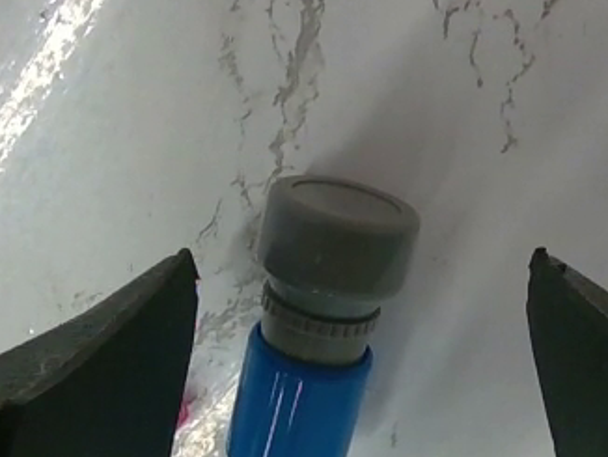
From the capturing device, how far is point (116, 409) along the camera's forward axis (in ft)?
0.351

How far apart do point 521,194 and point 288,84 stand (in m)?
0.060

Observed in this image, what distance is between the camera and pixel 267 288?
154 mm

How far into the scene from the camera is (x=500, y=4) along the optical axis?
0.512 ft

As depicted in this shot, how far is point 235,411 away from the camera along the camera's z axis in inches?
6.35

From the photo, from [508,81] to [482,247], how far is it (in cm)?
3.9

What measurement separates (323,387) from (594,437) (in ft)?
0.199

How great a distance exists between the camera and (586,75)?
0.159 m

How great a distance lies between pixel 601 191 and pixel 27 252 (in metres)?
0.135

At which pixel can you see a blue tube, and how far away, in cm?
[317,342], 15.0 cm

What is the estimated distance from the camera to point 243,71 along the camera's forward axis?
0.536ft

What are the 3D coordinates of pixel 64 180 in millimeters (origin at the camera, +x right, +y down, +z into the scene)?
(-55, -11, 172)

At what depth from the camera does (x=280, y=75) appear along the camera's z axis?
0.163 meters

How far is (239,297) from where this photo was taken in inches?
6.96

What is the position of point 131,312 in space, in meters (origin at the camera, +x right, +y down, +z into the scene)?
(-0.026, 0.013, 0.115)

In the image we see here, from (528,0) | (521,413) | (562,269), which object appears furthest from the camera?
(521,413)

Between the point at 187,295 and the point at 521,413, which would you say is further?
the point at 521,413

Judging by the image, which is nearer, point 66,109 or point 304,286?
point 304,286
